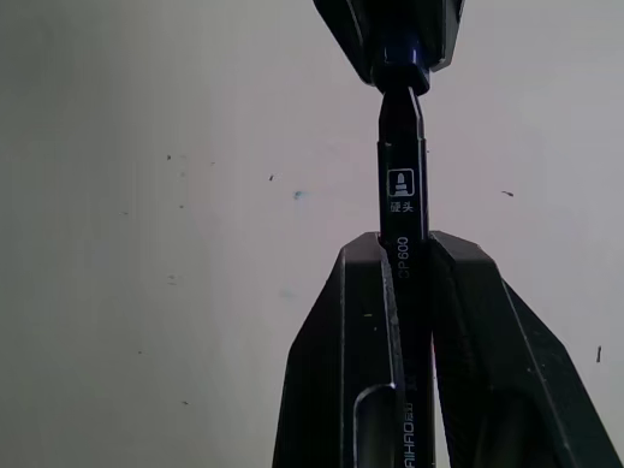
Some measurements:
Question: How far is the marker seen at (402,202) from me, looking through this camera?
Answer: 9.7 cm

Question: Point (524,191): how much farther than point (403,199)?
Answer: 8.5 cm

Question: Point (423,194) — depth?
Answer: 9.8 cm

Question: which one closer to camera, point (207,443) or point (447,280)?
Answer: point (447,280)

